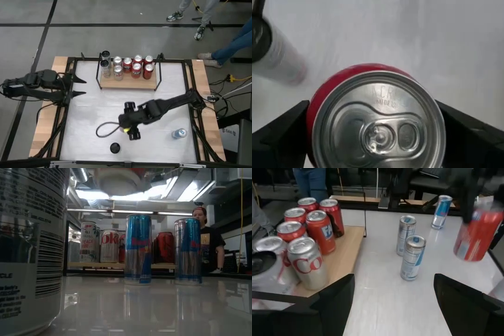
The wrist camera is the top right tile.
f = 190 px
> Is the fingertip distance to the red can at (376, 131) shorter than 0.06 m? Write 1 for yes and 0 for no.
1
